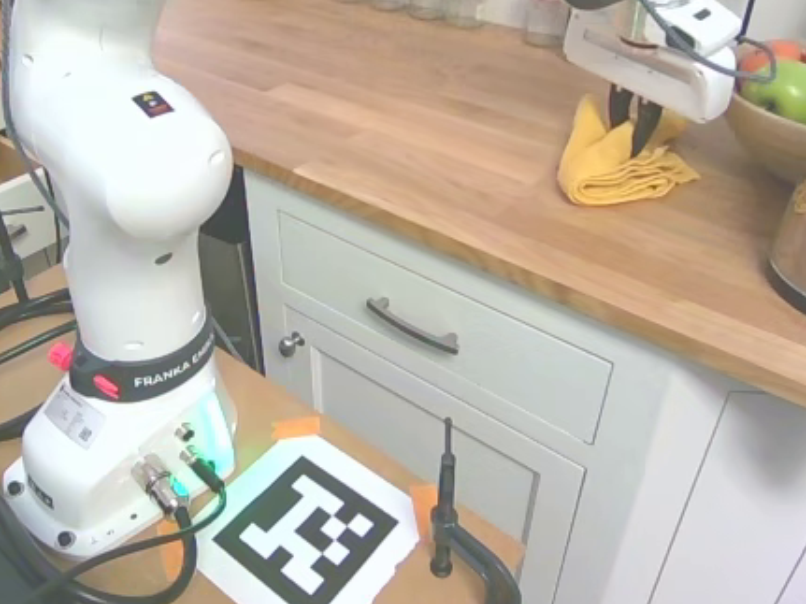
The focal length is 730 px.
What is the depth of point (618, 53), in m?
0.81
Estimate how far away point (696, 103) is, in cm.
75.1
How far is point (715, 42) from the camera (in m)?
0.70
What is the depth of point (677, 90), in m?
0.76
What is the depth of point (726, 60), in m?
0.72
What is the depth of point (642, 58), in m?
0.79
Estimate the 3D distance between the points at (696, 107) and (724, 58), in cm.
5.6
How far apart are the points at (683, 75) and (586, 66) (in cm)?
12.5
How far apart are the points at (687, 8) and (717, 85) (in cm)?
8.1
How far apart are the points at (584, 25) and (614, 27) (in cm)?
6.7
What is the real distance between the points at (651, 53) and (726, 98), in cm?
8.7
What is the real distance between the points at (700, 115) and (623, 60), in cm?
10.3
